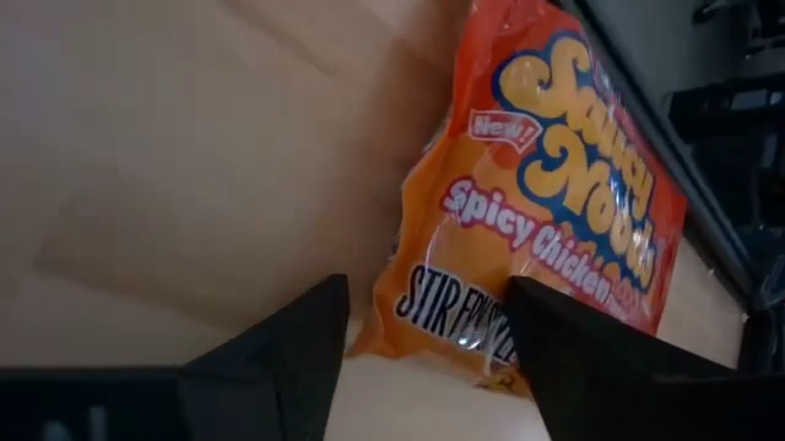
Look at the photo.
How far is the orange-red Maruchan packet at pixel <543, 200> from the end of the gripper fingers? Use cm. Round it. Return JSON.
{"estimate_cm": 4}
